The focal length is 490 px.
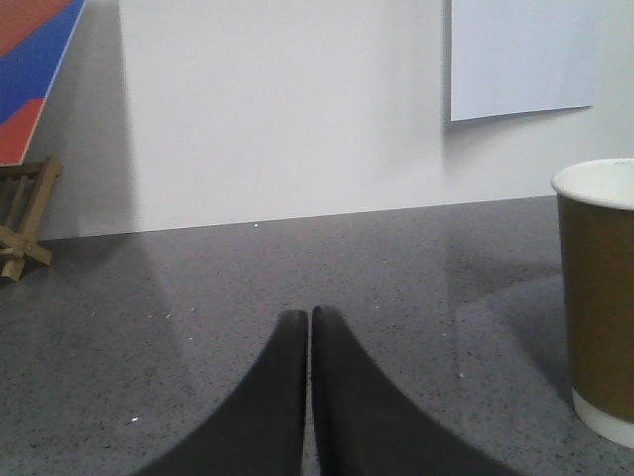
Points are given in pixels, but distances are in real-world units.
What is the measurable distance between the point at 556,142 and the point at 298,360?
64.3cm

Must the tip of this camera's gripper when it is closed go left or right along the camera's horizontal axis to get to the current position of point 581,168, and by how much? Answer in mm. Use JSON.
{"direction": "right", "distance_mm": 148}

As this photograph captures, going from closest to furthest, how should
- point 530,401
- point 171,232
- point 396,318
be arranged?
point 530,401 < point 396,318 < point 171,232

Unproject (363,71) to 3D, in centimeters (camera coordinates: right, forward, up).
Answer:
(6.7, 62.1, 18.5)

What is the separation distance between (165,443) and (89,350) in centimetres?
14.6

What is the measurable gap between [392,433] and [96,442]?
0.279 m

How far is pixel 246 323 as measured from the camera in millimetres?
403

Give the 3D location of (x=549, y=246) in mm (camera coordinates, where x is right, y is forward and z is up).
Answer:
(241, 496, -29)

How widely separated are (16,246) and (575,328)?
21.79 inches

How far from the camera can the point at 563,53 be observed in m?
0.589

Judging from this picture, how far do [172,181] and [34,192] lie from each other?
167 millimetres

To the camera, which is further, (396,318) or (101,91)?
(101,91)

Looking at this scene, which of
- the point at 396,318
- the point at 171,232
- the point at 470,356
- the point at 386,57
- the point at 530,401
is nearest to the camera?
the point at 530,401

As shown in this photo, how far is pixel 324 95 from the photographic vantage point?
632 mm

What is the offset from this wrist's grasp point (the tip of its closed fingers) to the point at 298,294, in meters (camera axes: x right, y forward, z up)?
(-0.011, 0.326, -0.040)

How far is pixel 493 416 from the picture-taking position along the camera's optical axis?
27.6cm

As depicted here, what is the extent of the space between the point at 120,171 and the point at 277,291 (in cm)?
34.3

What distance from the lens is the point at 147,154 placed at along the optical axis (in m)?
0.665

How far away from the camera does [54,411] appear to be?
32.0 centimetres

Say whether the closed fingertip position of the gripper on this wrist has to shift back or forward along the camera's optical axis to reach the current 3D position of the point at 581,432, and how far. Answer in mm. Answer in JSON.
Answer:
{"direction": "forward", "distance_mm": 139}

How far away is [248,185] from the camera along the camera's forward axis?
67.1cm

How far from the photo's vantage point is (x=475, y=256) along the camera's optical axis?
1.606ft

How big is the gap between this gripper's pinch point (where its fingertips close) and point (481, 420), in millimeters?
198

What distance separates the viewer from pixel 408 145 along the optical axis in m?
0.644

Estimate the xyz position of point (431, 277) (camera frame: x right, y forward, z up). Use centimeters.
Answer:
(11.3, 45.4, -5.6)

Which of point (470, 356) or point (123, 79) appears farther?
point (123, 79)
